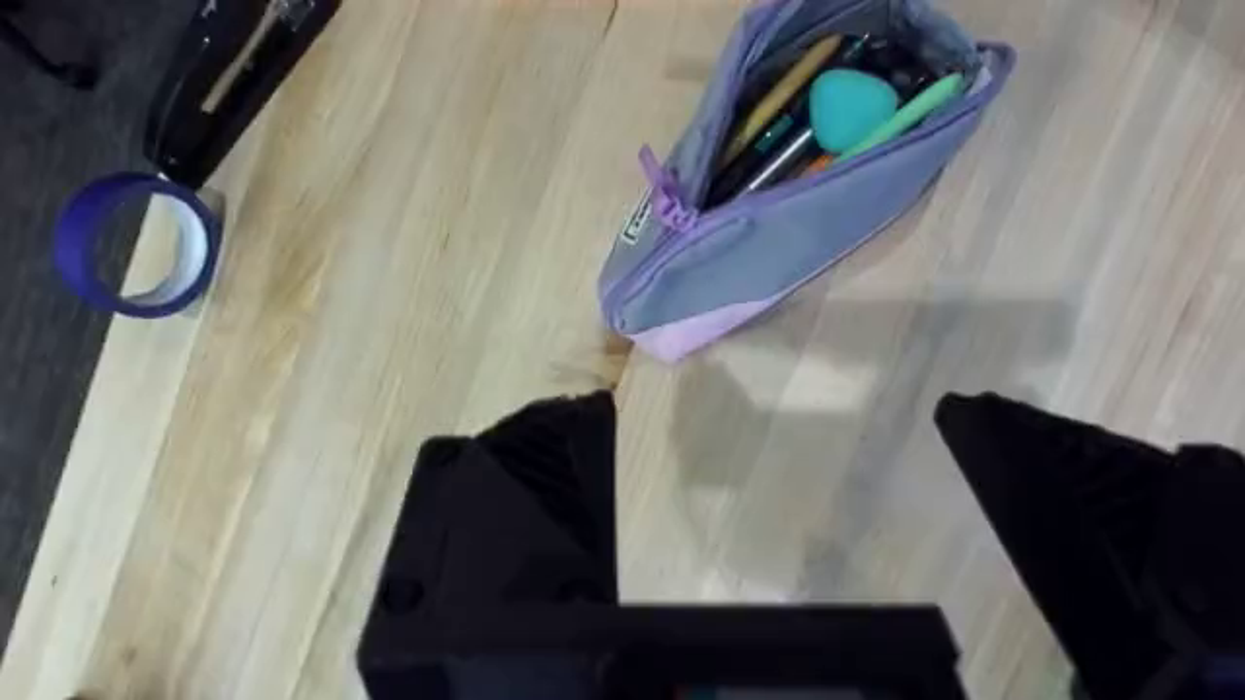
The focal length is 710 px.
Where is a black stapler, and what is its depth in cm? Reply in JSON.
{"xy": [248, 37], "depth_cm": 48.2}
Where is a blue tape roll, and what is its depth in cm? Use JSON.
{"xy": [80, 226], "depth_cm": 44.1}
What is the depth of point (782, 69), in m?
0.36
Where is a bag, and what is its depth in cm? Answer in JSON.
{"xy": [703, 265], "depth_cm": 33.5}
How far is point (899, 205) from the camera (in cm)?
32.8
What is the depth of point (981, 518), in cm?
36.2
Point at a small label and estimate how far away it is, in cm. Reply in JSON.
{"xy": [629, 236], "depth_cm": 36.8}
